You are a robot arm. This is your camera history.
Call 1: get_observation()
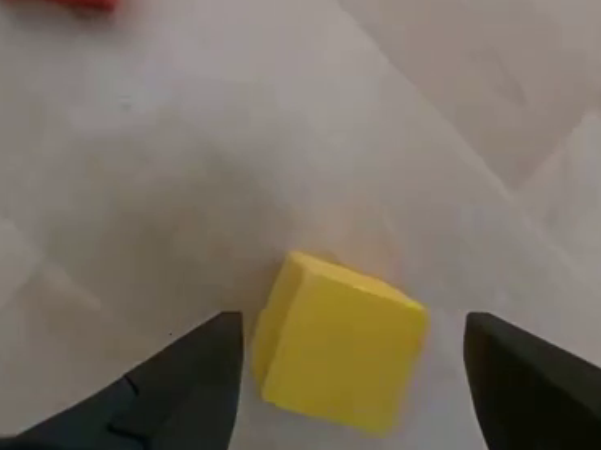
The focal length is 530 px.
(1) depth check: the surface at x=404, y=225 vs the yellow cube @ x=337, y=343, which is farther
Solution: The surface at x=404, y=225
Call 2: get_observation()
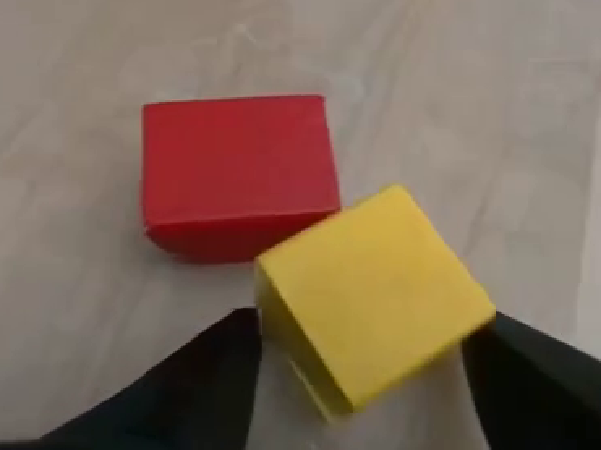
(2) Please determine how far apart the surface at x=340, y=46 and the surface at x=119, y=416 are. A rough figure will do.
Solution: 4 inches
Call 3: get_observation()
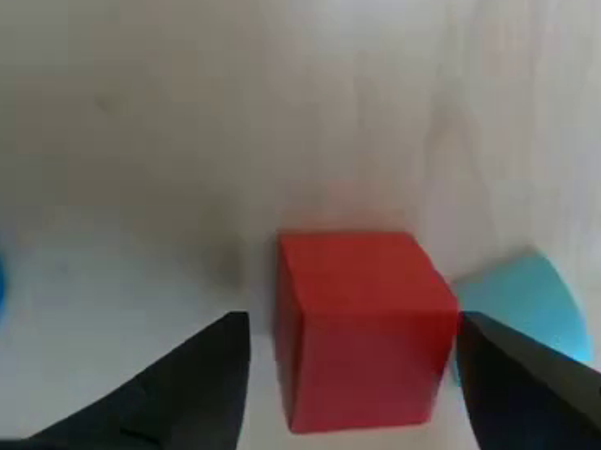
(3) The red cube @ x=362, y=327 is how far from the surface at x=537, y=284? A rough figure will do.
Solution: 2 inches
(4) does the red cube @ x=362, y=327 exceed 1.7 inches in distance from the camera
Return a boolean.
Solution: True
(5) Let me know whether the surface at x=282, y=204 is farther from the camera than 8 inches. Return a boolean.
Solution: False
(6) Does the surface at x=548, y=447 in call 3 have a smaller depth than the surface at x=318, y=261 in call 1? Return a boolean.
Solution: True
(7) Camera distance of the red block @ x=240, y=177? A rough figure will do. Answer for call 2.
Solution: 4 inches
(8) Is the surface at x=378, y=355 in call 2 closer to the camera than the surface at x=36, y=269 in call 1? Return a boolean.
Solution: True
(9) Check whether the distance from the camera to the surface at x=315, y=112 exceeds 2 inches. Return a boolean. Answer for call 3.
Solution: True
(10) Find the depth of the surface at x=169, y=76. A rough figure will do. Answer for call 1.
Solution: 5 inches
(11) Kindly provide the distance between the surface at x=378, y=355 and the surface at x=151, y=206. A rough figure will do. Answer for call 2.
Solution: 2 inches
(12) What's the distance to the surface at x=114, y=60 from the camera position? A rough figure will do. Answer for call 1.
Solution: 5 inches
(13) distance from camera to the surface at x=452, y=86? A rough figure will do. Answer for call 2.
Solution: 6 inches
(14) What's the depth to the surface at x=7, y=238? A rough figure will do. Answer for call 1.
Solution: 5 inches
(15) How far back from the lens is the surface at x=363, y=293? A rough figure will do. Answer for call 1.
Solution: 4 inches
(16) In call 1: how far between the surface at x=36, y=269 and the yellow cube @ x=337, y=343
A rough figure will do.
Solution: 3 inches
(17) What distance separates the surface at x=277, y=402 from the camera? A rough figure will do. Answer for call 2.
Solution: 4 inches
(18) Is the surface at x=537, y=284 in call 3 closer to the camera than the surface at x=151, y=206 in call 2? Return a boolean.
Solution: False
